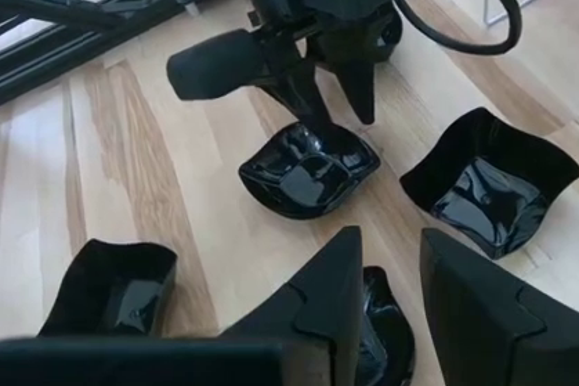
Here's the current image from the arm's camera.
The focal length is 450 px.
From the point of view of a person staring straight into this camera, is the black dish @ (116, 285) toward their right or left?
Answer:
right
If the photo were rotated a quarter turn counterclockwise, would the black dish @ (116, 285) end up nearer the top or bottom?
Answer:
bottom
